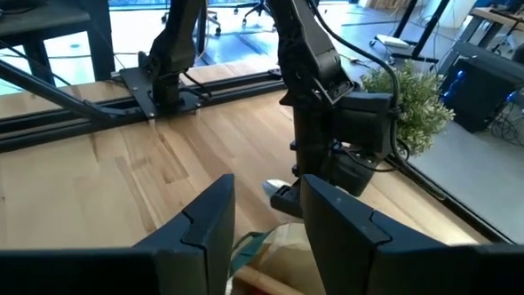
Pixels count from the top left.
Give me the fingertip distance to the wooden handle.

25.2 cm

